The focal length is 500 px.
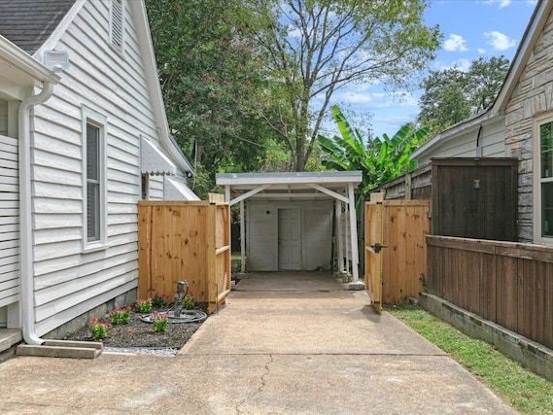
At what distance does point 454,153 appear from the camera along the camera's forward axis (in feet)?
36.8

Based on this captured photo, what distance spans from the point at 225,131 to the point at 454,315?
12.2 meters

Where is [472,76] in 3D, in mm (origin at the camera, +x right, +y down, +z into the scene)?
(16420, -10973, 41513)

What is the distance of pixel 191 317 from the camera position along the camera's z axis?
765 cm

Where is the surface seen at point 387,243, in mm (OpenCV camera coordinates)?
(2016, 654, 9037)

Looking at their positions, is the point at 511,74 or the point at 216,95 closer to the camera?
the point at 511,74

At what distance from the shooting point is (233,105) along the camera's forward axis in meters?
18.1

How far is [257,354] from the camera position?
217 inches

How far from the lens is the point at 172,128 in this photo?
1753cm

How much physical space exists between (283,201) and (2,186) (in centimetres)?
1103

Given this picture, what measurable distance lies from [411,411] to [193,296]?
5942 millimetres

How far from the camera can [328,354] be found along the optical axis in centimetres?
551

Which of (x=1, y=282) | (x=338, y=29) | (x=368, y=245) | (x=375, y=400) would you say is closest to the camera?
(x=375, y=400)

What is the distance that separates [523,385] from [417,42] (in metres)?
18.1

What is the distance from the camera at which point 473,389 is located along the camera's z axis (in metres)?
4.32

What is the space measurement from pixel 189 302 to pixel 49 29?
4853 millimetres

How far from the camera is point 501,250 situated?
18.8ft

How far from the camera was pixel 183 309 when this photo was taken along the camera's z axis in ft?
27.5

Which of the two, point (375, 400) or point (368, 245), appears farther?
point (368, 245)

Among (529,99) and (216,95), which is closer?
(529,99)

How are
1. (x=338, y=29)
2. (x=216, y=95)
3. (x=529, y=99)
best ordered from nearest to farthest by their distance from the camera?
(x=529, y=99) < (x=216, y=95) < (x=338, y=29)

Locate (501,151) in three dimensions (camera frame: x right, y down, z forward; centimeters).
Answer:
(390, -98, 858)

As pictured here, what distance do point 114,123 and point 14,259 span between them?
3.40 metres
